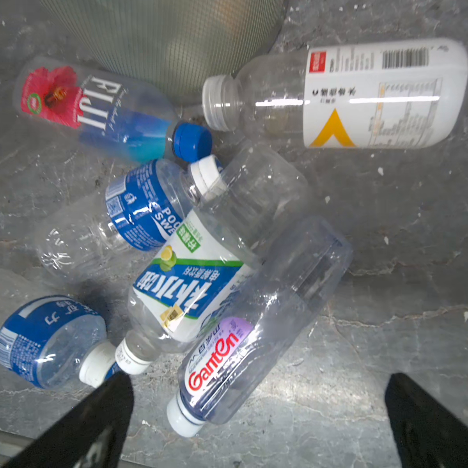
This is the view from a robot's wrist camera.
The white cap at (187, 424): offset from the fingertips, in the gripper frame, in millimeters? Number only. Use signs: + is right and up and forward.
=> [-58, -117, 52]
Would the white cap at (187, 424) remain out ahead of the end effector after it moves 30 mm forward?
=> Yes
